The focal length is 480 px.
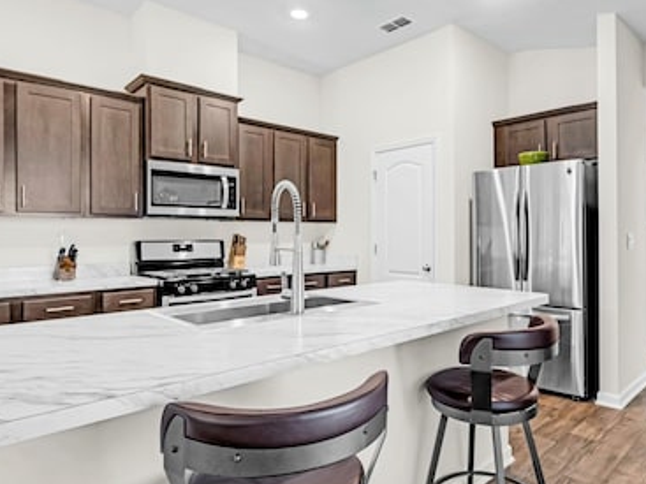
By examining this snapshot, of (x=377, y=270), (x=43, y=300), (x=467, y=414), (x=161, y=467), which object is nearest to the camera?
(x=161, y=467)

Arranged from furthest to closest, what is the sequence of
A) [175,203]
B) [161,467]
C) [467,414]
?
[175,203] → [467,414] → [161,467]

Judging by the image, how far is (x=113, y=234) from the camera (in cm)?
395

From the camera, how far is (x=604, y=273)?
3.29 meters

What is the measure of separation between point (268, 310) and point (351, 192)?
3.00m

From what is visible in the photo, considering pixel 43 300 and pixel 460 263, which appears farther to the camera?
pixel 460 263

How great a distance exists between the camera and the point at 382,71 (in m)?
4.49

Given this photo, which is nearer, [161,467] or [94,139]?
[161,467]

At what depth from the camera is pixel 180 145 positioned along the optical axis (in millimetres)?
3881

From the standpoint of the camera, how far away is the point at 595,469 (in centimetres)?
238

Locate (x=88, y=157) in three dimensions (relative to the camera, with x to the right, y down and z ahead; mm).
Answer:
(-1645, -610, 3594)

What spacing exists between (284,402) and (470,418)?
0.67 metres

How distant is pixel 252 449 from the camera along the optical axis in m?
0.91

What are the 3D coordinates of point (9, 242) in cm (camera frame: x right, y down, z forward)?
(-214, -1, 356)

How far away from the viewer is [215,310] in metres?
1.92

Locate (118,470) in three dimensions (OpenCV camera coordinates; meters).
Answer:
(-0.49, 0.56, 1.24)

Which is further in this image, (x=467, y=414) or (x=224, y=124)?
(x=224, y=124)

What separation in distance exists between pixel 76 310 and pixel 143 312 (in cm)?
158

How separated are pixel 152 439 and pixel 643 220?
3.99 m

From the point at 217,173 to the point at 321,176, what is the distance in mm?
1219

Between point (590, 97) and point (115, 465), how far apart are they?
13.9 ft

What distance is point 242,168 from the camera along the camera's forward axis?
4.40m

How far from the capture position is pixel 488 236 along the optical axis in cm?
381
